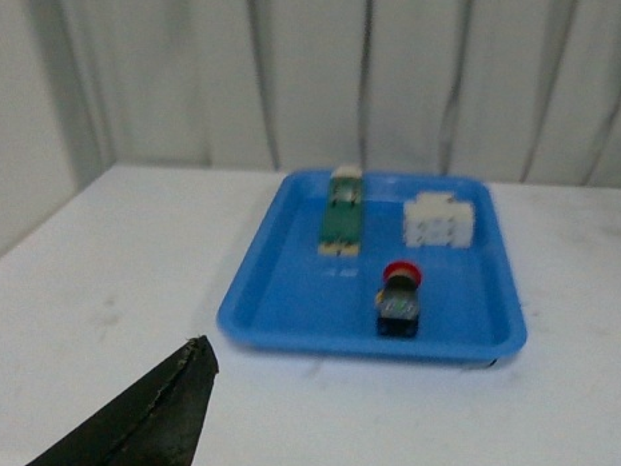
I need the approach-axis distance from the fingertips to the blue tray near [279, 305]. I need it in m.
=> about 0.334 m
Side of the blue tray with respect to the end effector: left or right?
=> left
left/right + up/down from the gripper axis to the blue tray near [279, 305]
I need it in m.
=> left by 0.098 m / down by 0.250 m
